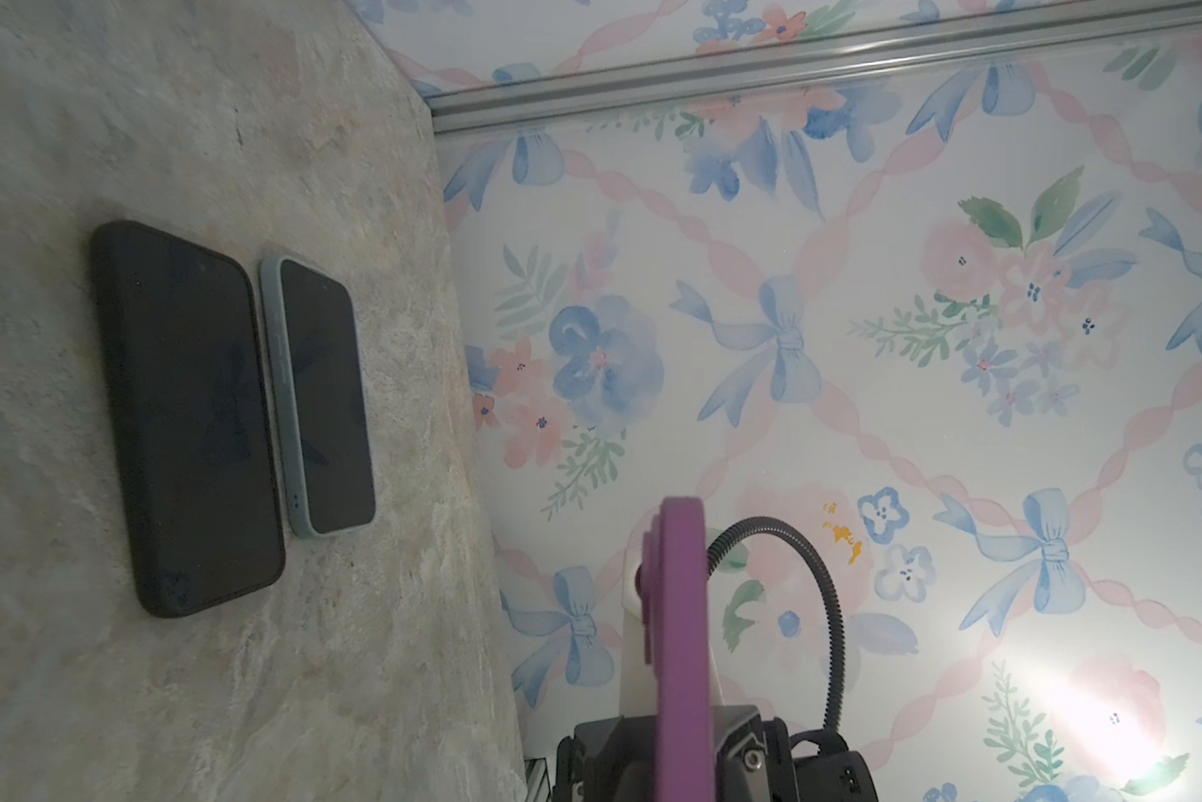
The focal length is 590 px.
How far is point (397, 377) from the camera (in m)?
0.471
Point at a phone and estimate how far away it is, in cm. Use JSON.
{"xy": [171, 294], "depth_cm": 24.9}
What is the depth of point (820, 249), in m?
0.688
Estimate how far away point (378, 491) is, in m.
0.419
